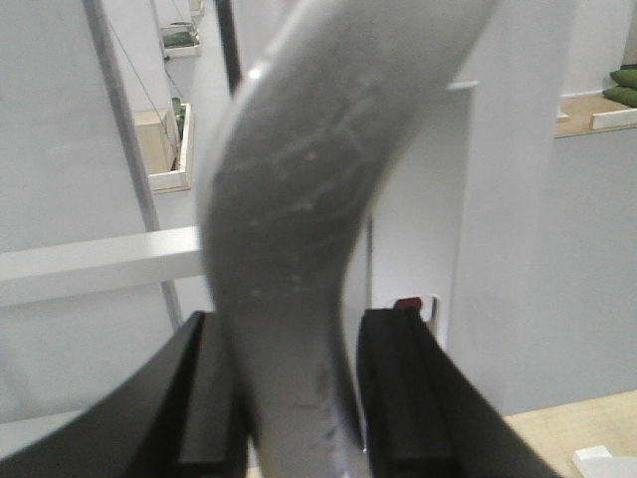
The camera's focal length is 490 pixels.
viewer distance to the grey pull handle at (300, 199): 66 mm
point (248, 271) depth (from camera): 70 mm
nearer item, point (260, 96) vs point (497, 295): point (260, 96)
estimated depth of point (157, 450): 68 mm
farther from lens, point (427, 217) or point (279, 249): point (427, 217)
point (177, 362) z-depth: 85 mm
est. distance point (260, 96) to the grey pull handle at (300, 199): 14 mm
